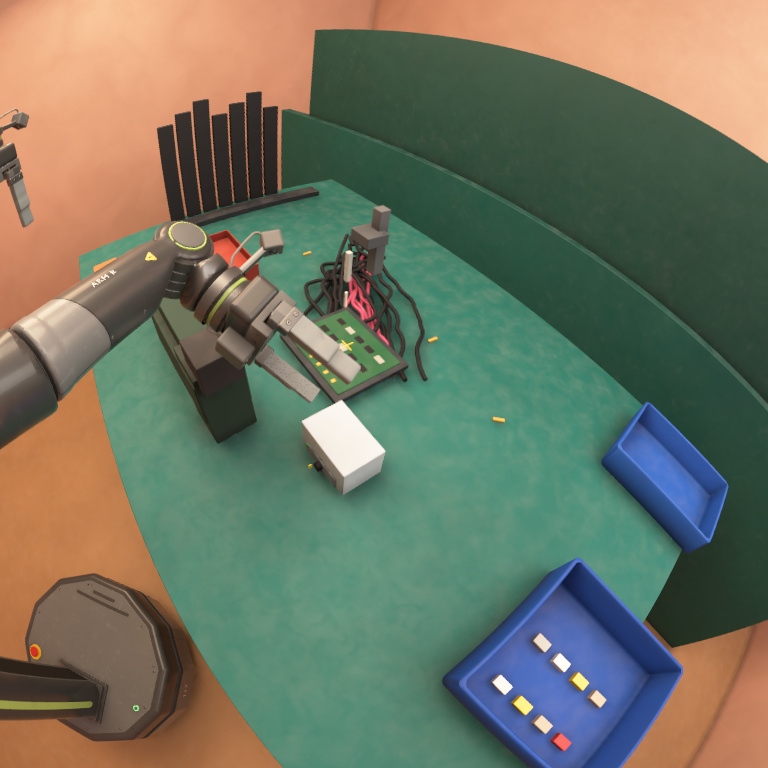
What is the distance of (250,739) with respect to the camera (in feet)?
2.517

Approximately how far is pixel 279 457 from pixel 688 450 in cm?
87.7

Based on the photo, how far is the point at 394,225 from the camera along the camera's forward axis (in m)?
1.228

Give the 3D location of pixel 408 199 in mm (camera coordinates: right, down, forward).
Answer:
(89, -667, 1285)

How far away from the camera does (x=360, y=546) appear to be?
0.554 meters

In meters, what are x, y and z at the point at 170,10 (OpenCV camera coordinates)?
(-1.144, -2.001, 1.128)

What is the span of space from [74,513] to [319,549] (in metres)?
1.290

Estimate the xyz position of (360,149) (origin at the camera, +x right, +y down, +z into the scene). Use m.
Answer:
(-0.094, -0.939, 1.347)

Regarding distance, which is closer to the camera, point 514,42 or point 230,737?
point 230,737

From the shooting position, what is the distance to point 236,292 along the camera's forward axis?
34.9 centimetres

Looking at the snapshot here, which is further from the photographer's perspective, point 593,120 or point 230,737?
point 230,737

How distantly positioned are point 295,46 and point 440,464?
2.603 m

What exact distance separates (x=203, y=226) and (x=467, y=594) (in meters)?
1.269

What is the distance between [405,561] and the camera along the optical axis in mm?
546

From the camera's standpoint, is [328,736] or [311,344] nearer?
[311,344]

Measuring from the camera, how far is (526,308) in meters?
1.012

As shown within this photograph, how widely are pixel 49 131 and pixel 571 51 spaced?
8.734 ft

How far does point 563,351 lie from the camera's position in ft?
3.000

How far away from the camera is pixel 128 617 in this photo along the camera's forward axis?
754mm

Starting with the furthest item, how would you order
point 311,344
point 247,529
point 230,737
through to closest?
point 230,737 → point 247,529 → point 311,344

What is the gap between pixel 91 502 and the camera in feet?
3.826

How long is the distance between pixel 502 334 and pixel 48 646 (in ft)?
5.115

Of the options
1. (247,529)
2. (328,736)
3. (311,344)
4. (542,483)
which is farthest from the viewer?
(542,483)
